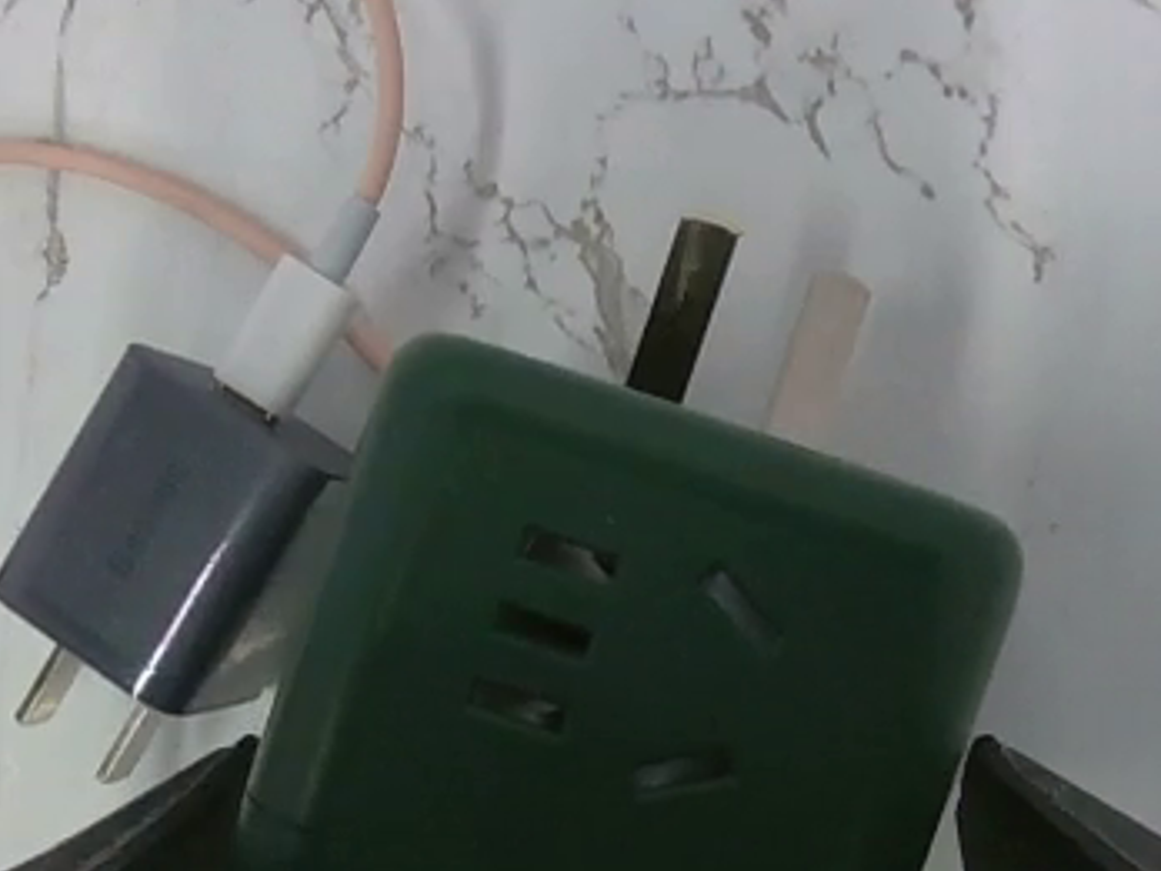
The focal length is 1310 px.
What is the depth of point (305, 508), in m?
0.144
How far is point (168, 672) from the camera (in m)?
0.142
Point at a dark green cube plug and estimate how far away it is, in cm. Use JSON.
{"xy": [618, 735], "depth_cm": 10.4}
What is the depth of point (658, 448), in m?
0.103
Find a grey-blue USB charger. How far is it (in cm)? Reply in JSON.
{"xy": [151, 535], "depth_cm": 14.2}
